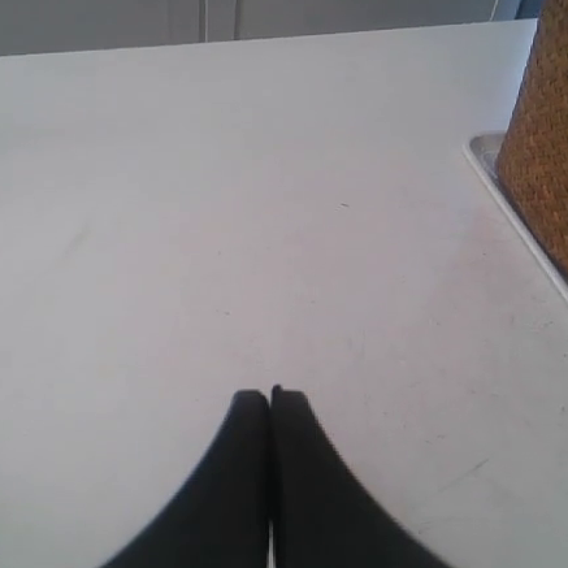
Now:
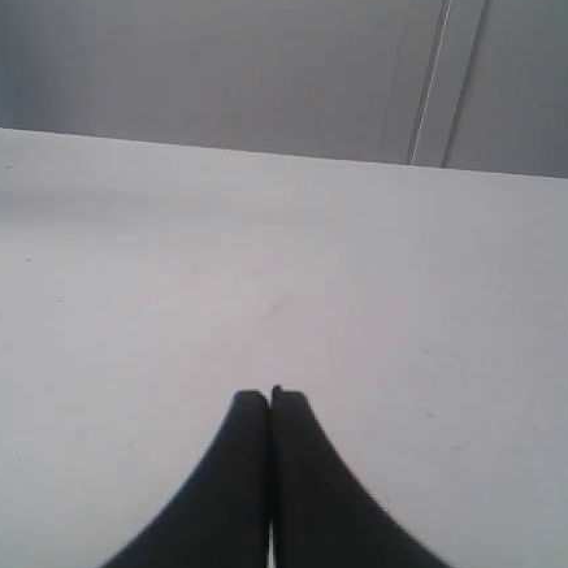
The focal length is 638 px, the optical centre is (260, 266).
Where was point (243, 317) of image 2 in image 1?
[54, 262]
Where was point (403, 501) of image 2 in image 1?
[214, 402]
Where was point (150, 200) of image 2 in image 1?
out of view
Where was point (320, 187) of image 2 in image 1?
[112, 90]
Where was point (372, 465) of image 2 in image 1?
[187, 378]
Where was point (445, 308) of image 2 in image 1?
[240, 207]
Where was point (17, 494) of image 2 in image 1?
out of view
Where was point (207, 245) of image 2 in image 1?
[3, 185]
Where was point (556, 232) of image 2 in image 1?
[335, 99]
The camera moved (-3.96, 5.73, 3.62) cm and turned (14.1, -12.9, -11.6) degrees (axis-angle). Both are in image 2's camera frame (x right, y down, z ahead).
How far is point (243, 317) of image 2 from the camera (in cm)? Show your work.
Same point in image 1: (54, 262)
Lens distortion: small
Without the rotation = (54, 262) rotated by (-14.1, 12.9, 11.6) degrees = (190, 391)
Shift in y = 391 - 317 = 74 px
Pixels from centre = 391 - 266 = 125 px
Depth = (focal length * move down - pixels from centre * move ahead) / shift = (638 * 5.73 - 125 * 3.62) / 74 = (3655.74 - 452.5) / 74 = 3203.24 / 74 = 43.3 cm
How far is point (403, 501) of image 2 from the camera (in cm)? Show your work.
Same point in image 1: (214, 402)
Lens distortion: small
Without the rotation = (214, 402) rotated by (-14.1, 12.9, 11.6) degrees = (314, 581)
Shift in x = 314 - 403 = -89 px
Pixels from centre = 314 - 260 = 54 px
Depth = (focal length * move right - pixels from centre * move ahead) / shift = (638 * (-3.96) - 54 * 3.62) / (-89) = (-2526.48 - 195.48) / (-89) = -2721.96 / (-89) = 30.6 cm
